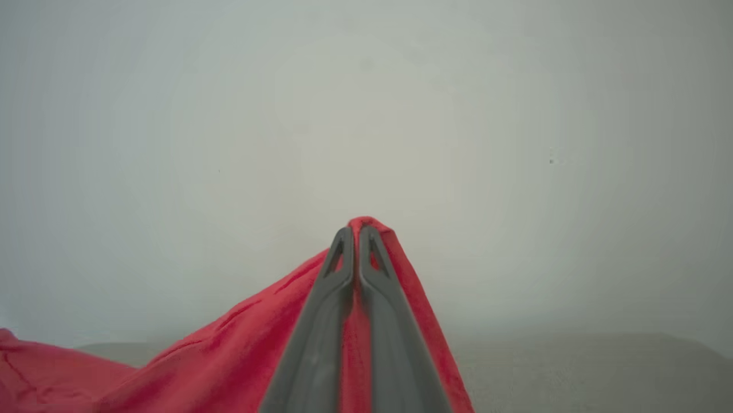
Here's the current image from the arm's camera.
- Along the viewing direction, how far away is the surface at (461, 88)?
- approximately 41.8 cm
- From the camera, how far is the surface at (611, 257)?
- approximately 44.2 cm
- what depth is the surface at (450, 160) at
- approximately 44.7 cm
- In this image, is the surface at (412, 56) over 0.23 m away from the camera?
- yes
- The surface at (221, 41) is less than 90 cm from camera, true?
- yes
